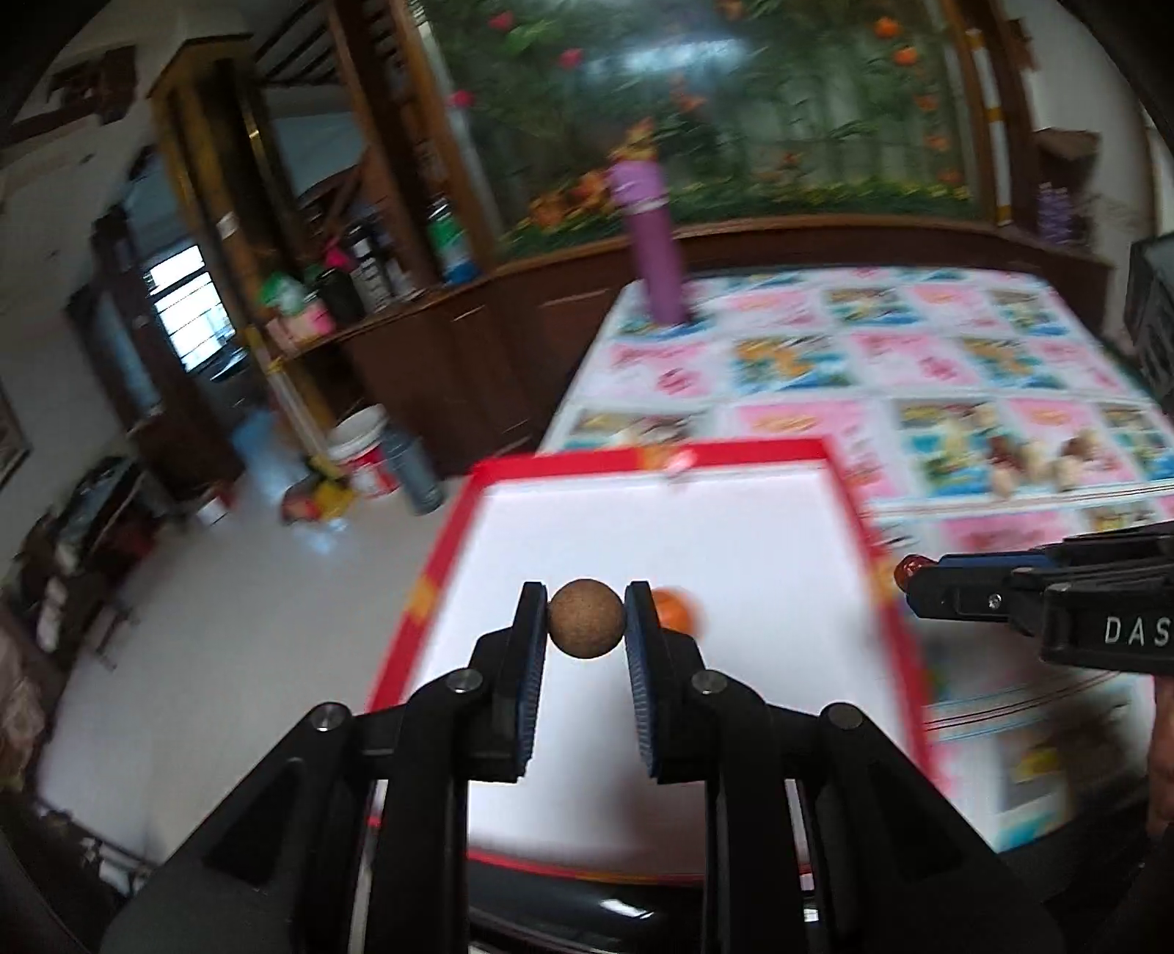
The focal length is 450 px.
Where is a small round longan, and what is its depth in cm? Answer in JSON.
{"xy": [588, 621], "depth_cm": 11.1}
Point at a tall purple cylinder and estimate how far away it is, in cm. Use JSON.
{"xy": [650, 243], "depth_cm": 49.4}
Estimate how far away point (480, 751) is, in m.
0.067
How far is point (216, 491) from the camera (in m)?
2.397
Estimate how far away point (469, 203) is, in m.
1.223
